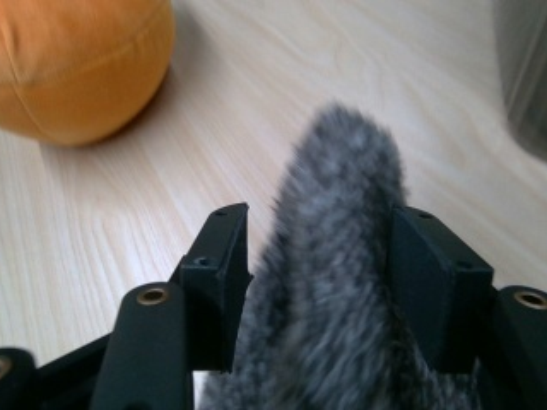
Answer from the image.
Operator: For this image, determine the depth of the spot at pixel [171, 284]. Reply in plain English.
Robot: In camera coordinates, the spot at pixel [171, 284] has a depth of 7.2 centimeters.
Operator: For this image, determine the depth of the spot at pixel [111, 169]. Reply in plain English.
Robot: In camera coordinates, the spot at pixel [111, 169] has a depth of 22.5 centimeters.
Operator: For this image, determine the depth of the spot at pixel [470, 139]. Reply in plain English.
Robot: In camera coordinates, the spot at pixel [470, 139] has a depth of 18.8 centimeters.
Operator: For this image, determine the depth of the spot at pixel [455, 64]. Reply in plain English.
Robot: In camera coordinates, the spot at pixel [455, 64] has a depth of 21.8 centimeters.
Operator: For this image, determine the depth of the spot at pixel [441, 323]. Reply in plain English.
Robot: In camera coordinates, the spot at pixel [441, 323] has a depth of 7.1 centimeters.
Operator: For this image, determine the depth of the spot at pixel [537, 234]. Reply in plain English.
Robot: In camera coordinates, the spot at pixel [537, 234] has a depth of 15.6 centimeters.
